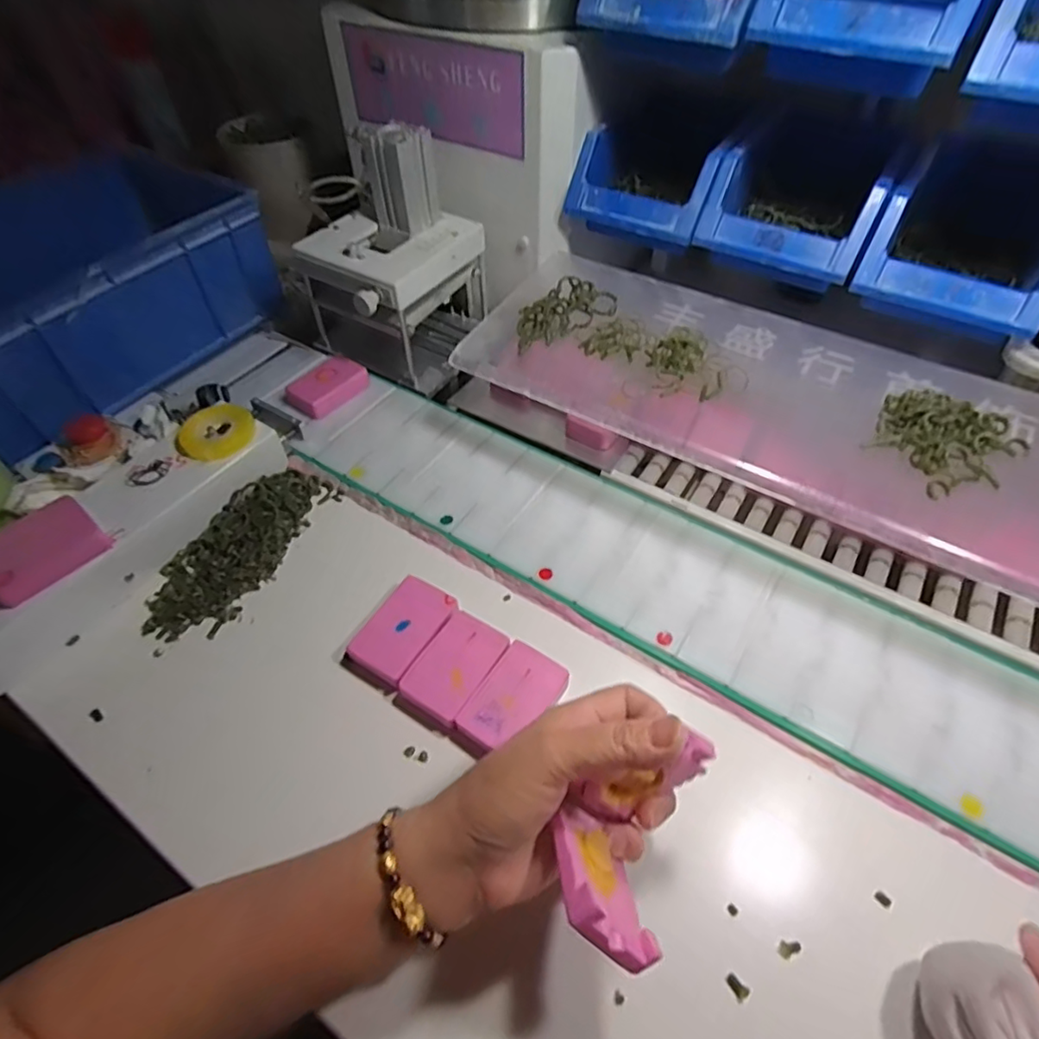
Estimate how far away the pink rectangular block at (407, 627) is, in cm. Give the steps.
Endpoints: (432, 585), (365, 674)
Physical size: about 7.8 cm
Size in pixels = sqrt((432 - 365)^2 + (674 - 585)^2) = 111 px
Focal length: about 590 px
Depth = focal length * physical size / size in pixels = 590 * 7.8 / 111 = 41.5 cm
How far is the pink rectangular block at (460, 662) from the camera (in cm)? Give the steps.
Endpoints: (484, 622), (419, 715)
Physical size: about 7.5 cm
Size in pixels = sqrt((484 - 419)^2 + (715 - 622)^2) = 113 px
Depth = focal length * physical size / size in pixels = 590 * 7.5 / 113 = 39.2 cm
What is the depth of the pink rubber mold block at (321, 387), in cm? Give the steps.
Endpoints: (294, 408), (361, 365)
Physical size: about 7.5 cm
Size in pixels = sqrt((361 - 294)^2 + (408 - 365)^2) = 80 px
Depth = focal length * physical size / size in pixels = 590 * 7.5 / 80 = 55.3 cm
